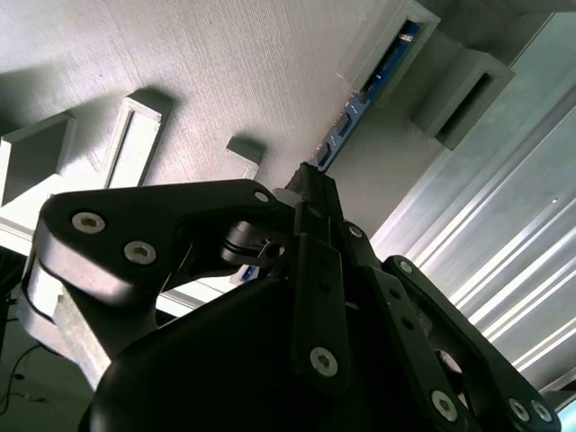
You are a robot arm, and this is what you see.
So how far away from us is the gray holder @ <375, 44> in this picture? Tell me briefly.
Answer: Approximately 12.8 centimeters.
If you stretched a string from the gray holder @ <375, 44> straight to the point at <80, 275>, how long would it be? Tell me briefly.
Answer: About 11.8 centimeters.
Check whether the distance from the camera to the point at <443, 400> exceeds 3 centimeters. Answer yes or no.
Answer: Yes
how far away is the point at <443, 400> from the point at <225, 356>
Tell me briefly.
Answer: Somewhere around 4.3 centimeters.
